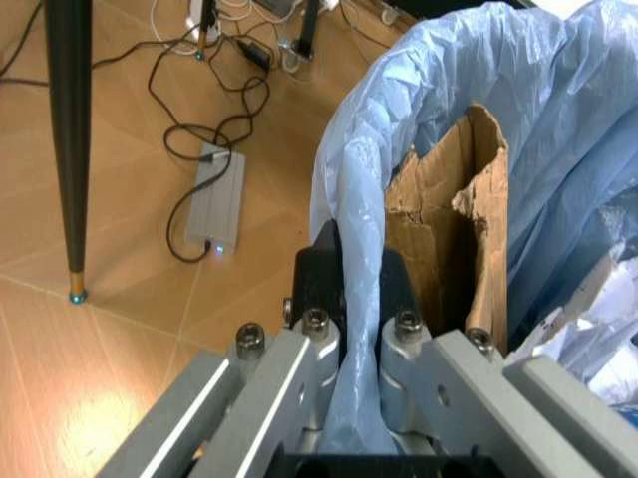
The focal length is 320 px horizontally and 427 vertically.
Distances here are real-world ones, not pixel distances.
What is the distance between the point at (126, 288) and the point at (354, 44), measured point to point?
=> 135.7 cm.
Along the viewing direction, how far away is the point at (204, 134)?
=> 103.8 cm.
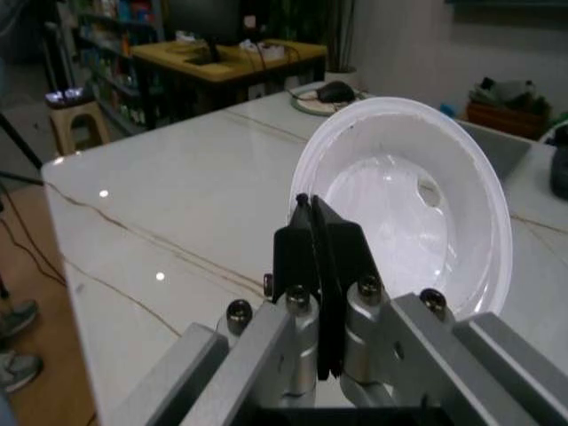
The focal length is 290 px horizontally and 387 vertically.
What is the distance between the point at (136, 24) and the point at (542, 128), measured point to point?
=> 296.6 cm.
Along the viewing direction, how far away is the point at (105, 259)?
=> 35.1 cm.
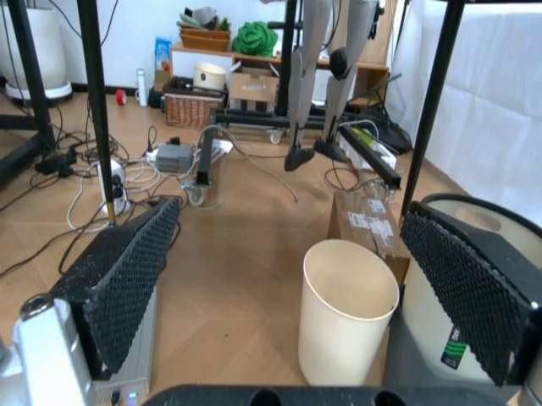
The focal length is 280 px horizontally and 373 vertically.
What is the distance between the point at (345, 74) and the point at (71, 46), measured point to point?
=> 224.2 cm.
Along the viewing direction, how far away is the point at (316, 312)?
=> 61.9 cm.
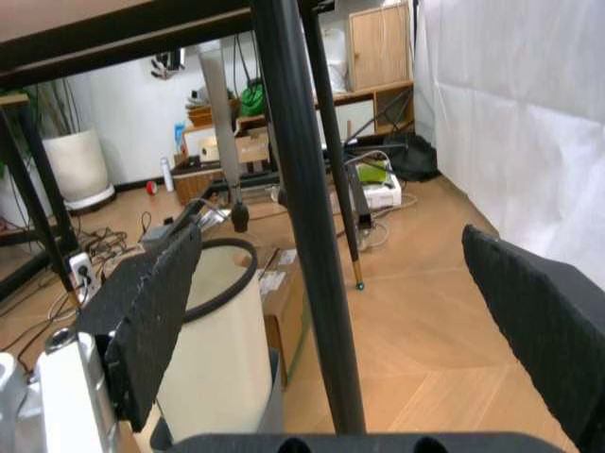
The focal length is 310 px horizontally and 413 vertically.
What is the distance between the point at (271, 192) and the point at (597, 234), measured point to point?
=> 161.6 cm.
Along the viewing direction, how far away is the point at (193, 165)?
=> 228.5 cm.
